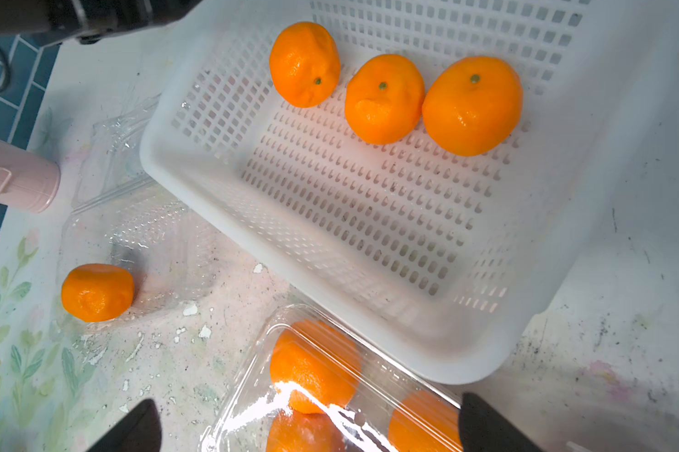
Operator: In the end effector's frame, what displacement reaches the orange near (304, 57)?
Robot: Right 0.2 cm, then up 9.6 cm, then forward 28.4 cm.
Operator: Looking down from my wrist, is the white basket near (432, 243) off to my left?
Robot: No.
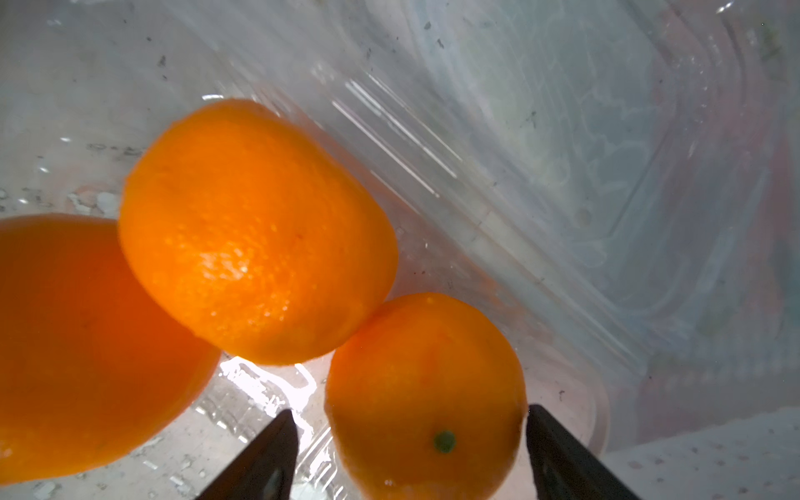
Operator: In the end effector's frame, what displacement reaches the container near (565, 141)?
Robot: Right 8.1 cm, then up 7.3 cm, then forward 9.1 cm.
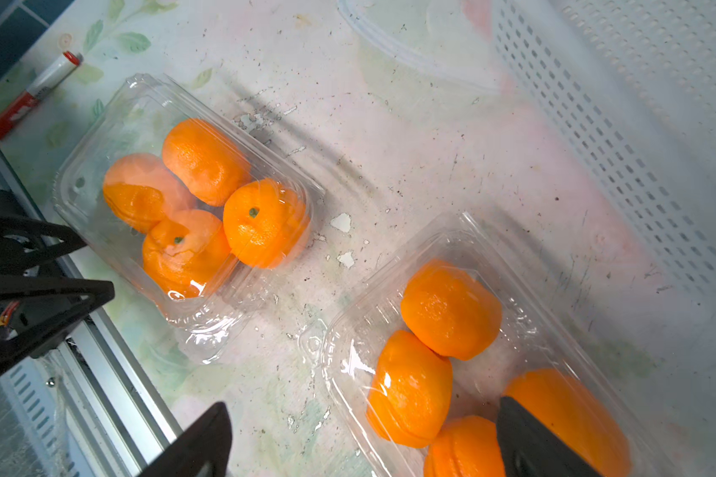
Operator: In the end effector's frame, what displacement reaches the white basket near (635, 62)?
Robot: Right 26.6 cm, then up 11.4 cm, then forward 25.7 cm.
